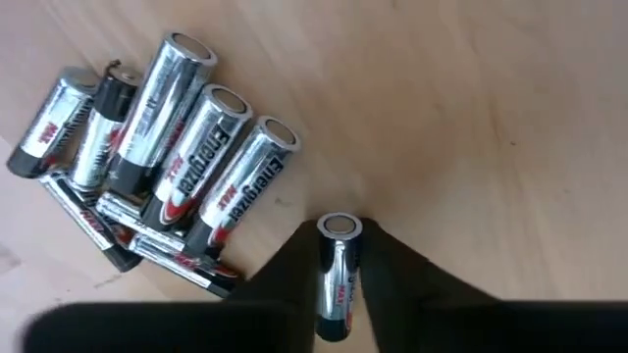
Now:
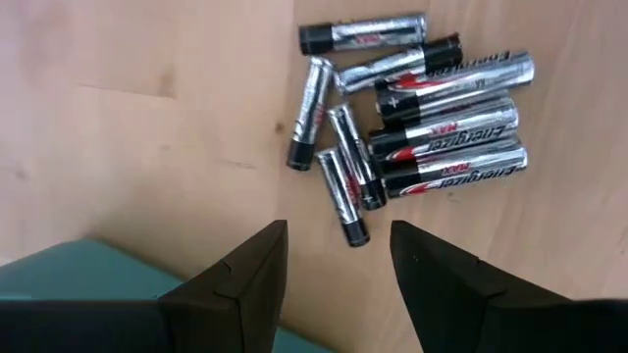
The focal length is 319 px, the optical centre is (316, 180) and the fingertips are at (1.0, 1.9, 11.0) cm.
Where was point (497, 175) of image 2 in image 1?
[270, 176]
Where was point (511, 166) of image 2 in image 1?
[271, 161]
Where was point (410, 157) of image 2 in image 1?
[183, 210]
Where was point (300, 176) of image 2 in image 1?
[140, 268]
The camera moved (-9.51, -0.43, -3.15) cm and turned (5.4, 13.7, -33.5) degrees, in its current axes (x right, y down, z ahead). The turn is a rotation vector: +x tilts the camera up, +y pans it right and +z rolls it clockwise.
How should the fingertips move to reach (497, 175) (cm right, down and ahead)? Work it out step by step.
Same point in image 1: (270, 176)
Lens distortion: small
Corrected for the turn = (270, 176) rotated by (-5.4, -13.7, 33.5) degrees = (194, 156)
Disparity in x = 194 − 497 = -303 px
Pixels from centre = 194 − 316 = -122 px
Depth = (focal length × move right − pixels from centre × move ahead) / disparity = (319 × (-9.51) − (-122) × (-3.15)) / (-303) = (-3033.69 − 384.3) / (-303) = -3417.99 / (-303) = 11.3 cm
Right of the camera = (x − centre x) × depth / focal length = (497 − 316) × 11.3 / 319 = 6.4 cm
Down from the camera = (y − centre y) × depth / focal length = (175 − 180) × 11.3 / 319 = -0.2 cm
Offset = (right, down, depth) − fingertips = (6.4, -0.2, 11.3) − (1.0, 1.9, 11.0) = (5.4, -2.1, 0.3) cm
Would the fingertips close on that exact spot? no
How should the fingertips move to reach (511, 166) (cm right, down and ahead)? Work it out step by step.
Same point in image 1: (271, 161)
Lens distortion: small
Corrected for the turn = (271, 161) rotated by (-5.4, -13.7, 33.5) degrees = (205, 144)
Disparity in x = 205 − 511 = -306 px
Pixels from centre = 205 − 316 = -111 px
Depth = (focal length × move right − pixels from centre × move ahead) / disparity = (319 × (-9.51) − (-111) × (-3.15)) / (-306) = (-3033.69 − 349.65) / (-306) = -3383.34 / (-306) = 11.1 cm
Right of the camera = (x − centre x) × depth / focal length = (511 − 316) × 11.1 / 319 = 6.8 cm
Down from the camera = (y − centre y) × depth / focal length = (166 − 180) × 11.1 / 319 = -0.5 cm
Offset = (right, down, depth) − fingertips = (6.8, -0.5, 11.1) − (1.0, 1.9, 11.0) = (5.8, -2.4, 0.1) cm
Would the fingertips close on that exact spot? no
